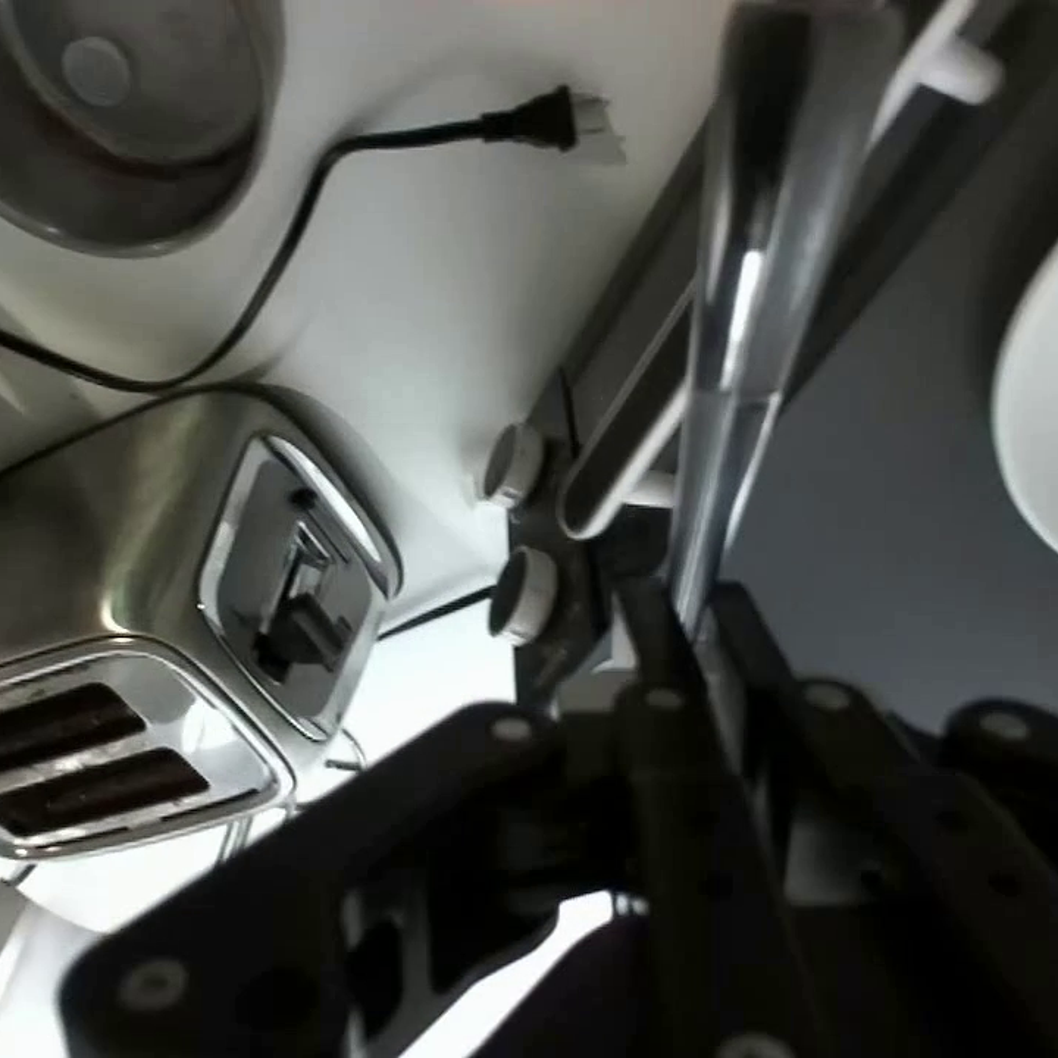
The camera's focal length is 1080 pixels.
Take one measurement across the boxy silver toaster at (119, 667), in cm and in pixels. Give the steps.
Actual span ~ 29.2 cm
Edges: (10, 856), (271, 405)
Span in pixels = sqrt((271 - 10)**2 + (856 - 405)**2) = 521 px
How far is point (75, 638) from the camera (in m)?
0.485
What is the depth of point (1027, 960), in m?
0.078
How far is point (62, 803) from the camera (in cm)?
57.2
